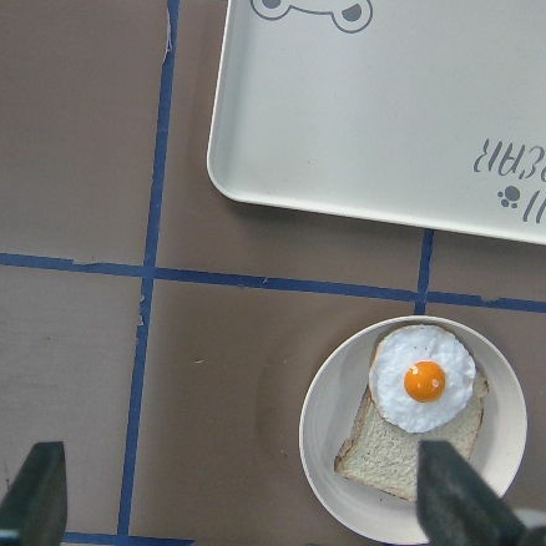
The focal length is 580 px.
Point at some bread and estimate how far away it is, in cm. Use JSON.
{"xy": [378, 458], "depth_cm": 49.7}
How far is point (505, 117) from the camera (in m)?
0.501
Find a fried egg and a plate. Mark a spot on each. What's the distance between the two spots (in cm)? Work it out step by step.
Fried egg: pixel (421, 374), depth ≈ 47.7 cm
Plate: pixel (383, 517), depth ≈ 50.9 cm
Gap across the image ≈ 13.5 cm
Depth gap = 50.9 - 47.7 = 3.2 cm
Total distance = √(gap across the image² + depth gap²) = √(13.5² + 3.2²) = 13.9 cm
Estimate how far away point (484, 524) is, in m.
0.111
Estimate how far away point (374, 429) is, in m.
0.495
